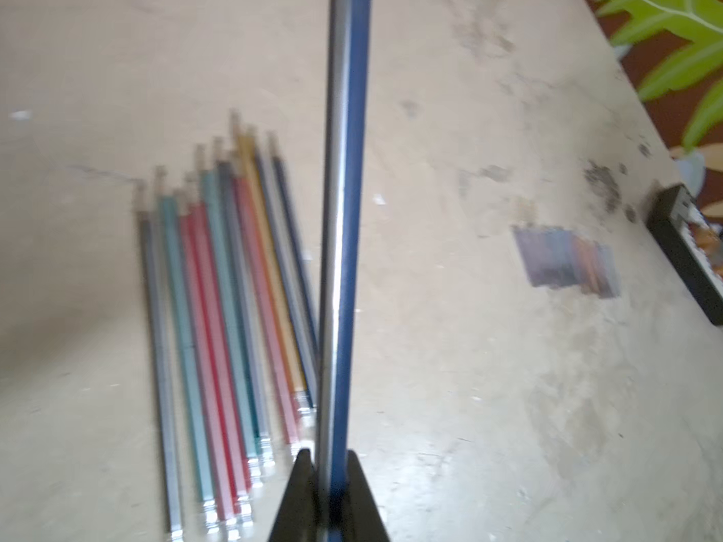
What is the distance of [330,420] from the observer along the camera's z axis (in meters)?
0.06

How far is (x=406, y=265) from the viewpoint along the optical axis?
0.25 m

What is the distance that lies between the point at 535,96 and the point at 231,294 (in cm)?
35.1

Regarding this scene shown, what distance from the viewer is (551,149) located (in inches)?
14.23

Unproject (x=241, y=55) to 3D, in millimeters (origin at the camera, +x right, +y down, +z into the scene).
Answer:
(-82, -136, 227)

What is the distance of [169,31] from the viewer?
208 millimetres

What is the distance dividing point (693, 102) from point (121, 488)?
696 millimetres

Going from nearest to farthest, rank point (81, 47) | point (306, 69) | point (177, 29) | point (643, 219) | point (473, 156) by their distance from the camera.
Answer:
point (81, 47) < point (177, 29) < point (306, 69) < point (473, 156) < point (643, 219)

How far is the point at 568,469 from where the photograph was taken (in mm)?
286

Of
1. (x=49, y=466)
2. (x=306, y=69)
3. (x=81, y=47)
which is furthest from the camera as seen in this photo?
(x=306, y=69)

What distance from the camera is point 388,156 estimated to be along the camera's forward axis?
266 millimetres

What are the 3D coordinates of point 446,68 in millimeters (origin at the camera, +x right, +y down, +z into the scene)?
(73, -167, 317)

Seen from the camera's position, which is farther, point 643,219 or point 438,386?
point 643,219

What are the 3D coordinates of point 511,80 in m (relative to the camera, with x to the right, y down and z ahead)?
(0.143, -0.174, 0.356)

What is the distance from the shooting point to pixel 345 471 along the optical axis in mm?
68

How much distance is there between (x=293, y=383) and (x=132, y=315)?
3.68 inches

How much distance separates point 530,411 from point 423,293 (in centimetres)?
12.4

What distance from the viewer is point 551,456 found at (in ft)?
0.92

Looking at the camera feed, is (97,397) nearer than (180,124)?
Yes

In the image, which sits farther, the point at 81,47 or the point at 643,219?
the point at 643,219

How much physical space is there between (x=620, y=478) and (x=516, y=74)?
35.4 centimetres

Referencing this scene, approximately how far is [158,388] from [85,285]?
0.06 m

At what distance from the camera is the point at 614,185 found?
1.308 feet
